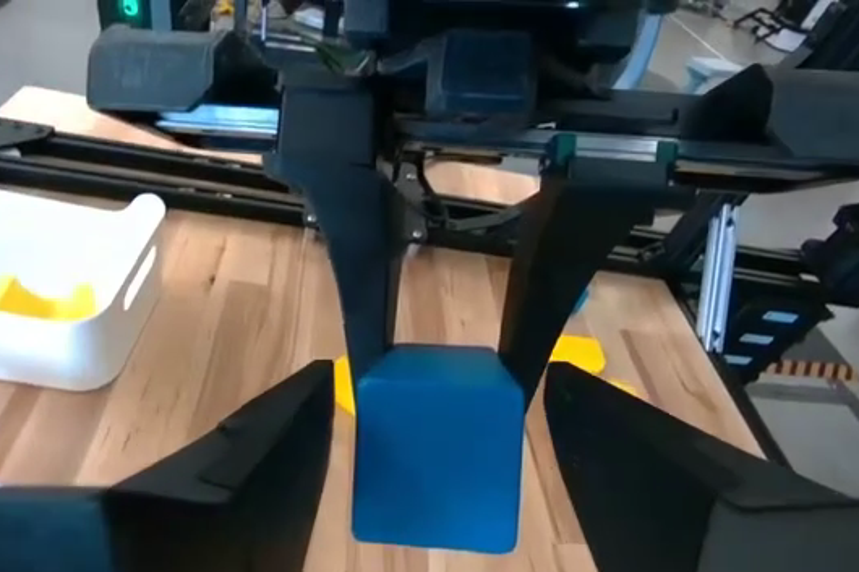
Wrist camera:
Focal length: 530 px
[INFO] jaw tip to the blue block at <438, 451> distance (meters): 0.014
